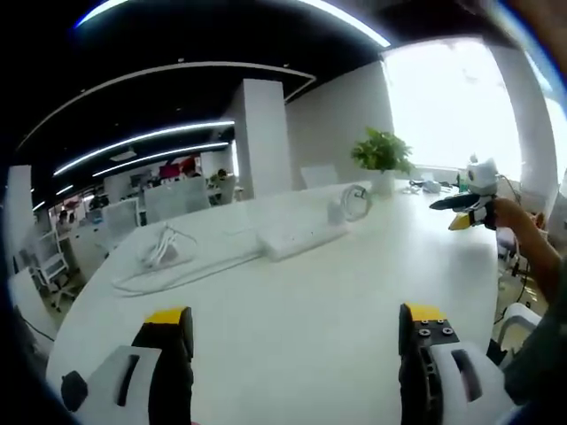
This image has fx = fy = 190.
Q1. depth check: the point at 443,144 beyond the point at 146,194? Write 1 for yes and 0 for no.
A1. 1

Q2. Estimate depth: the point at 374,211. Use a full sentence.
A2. From the viewpoint of this photo, the point at 374,211 is 0.499 m away.

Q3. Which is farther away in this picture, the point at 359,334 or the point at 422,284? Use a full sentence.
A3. Between the point at 359,334 and the point at 422,284, the object deeper in the scene is the point at 422,284.

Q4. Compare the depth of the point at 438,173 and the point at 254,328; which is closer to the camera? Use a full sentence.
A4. In the depth comparison of the point at 438,173 and the point at 254,328, the closer one is the point at 254,328.

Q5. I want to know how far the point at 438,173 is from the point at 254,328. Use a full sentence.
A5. The real-world distance between the point at 438,173 and the point at 254,328 is approximately 1.922 m.

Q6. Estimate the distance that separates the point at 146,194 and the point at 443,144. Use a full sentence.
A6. The straight-line distance between the point at 146,194 and the point at 443,144 is 2.496 m.

